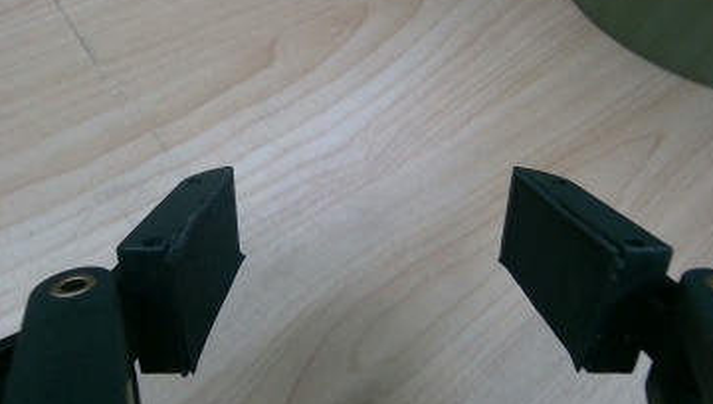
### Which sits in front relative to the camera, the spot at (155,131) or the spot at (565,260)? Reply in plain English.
Pretty sure it's the spot at (565,260).

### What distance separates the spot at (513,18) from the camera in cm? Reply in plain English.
About 20.7 centimetres from the camera.

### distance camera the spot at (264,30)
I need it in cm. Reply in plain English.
Somewhere near 18.9 centimetres.

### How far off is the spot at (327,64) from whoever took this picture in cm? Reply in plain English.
Roughly 18.1 centimetres.

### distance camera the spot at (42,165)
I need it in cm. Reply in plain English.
Roughly 14.6 centimetres.

